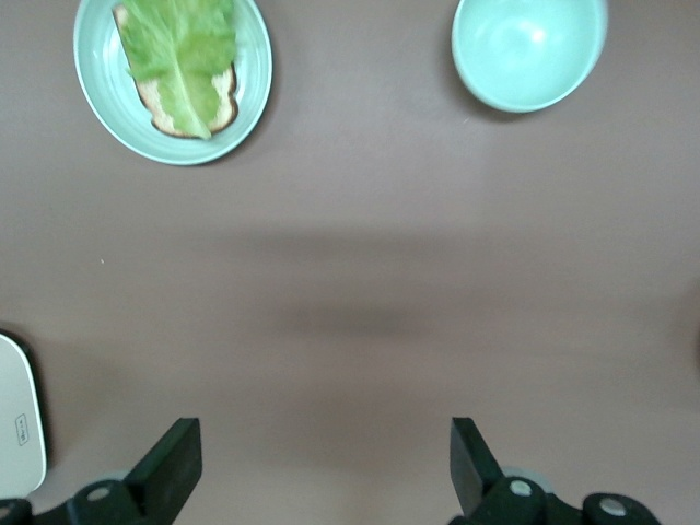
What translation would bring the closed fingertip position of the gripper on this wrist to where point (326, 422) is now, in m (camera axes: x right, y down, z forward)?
(-0.024, 0.136, 0.376)

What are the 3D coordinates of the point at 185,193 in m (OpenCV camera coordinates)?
(-0.190, -0.084, 0.477)

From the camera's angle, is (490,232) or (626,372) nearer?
(490,232)

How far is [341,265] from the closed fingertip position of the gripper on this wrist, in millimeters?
333

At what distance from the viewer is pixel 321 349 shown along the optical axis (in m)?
0.516

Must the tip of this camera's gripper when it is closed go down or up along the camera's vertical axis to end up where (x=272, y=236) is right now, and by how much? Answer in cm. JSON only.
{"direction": "up", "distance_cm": 9.7}

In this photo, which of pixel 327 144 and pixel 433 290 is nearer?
pixel 327 144

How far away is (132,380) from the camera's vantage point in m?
0.536

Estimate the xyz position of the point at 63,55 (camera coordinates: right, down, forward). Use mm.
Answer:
(-308, -225, 447)

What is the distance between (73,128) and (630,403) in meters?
0.731

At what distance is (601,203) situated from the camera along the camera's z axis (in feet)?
1.531

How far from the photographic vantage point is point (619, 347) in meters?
0.506

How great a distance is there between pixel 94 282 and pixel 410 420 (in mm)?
423

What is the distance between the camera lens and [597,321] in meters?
0.499

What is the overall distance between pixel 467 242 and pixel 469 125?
127 millimetres

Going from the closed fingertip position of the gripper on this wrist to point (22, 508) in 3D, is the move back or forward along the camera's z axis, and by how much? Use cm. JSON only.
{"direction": "back", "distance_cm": 6.7}

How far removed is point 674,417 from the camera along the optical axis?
526mm

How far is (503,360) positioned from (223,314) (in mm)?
344

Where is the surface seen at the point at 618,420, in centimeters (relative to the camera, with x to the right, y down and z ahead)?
(33.4, 19.3, 52.9)

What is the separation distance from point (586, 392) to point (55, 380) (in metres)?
0.672

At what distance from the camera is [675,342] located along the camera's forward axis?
503 millimetres

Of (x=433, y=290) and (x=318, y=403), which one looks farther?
(x=318, y=403)

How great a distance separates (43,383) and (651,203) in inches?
30.13

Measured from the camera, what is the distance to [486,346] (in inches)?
20.07

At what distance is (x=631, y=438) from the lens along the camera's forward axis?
0.534 meters
